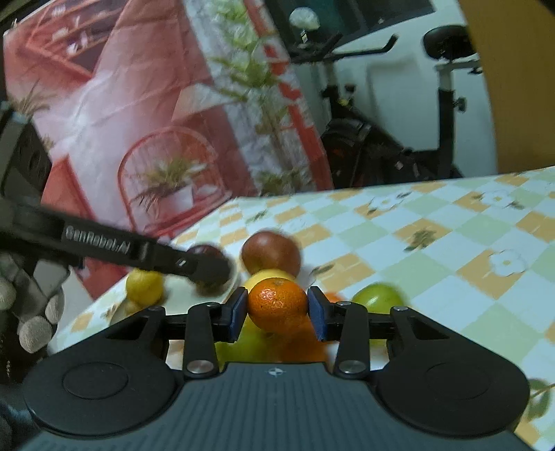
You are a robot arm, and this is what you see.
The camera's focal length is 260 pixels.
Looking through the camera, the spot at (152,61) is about 77 cm away.
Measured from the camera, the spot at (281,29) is 137 cm away.
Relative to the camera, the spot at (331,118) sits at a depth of 120 cm.
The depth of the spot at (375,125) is 102 cm.
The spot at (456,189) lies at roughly 33 cm from the camera.
